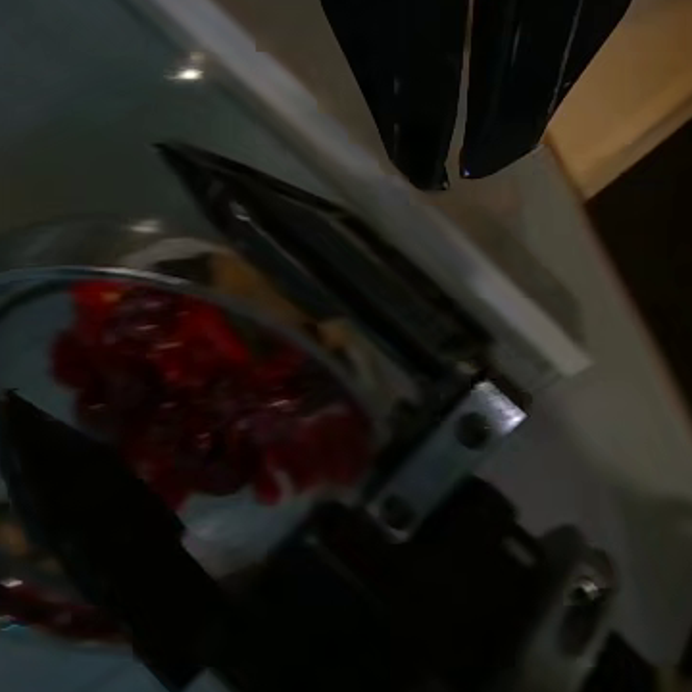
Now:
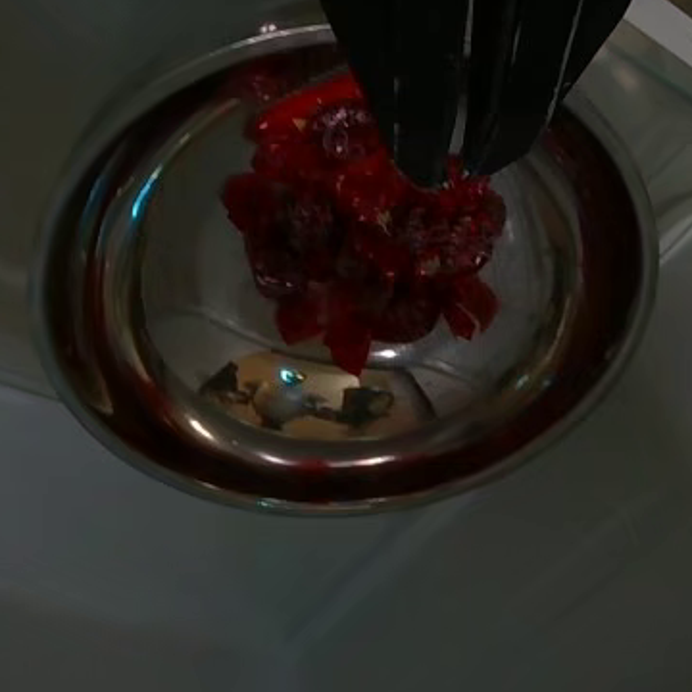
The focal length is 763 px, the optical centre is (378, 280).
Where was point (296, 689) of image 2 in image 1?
out of view
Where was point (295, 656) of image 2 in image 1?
out of view
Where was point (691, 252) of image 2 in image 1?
hidden
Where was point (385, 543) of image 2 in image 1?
hidden
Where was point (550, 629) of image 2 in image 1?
out of view
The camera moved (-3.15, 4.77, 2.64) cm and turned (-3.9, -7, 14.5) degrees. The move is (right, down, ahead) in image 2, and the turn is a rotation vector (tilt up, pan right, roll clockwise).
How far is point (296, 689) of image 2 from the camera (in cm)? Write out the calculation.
Same point in image 1: out of view, so can't triangulate
Depth: about 40.3 cm
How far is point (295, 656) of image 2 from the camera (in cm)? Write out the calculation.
Same point in image 1: out of view, so can't triangulate
Depth: about 41.7 cm
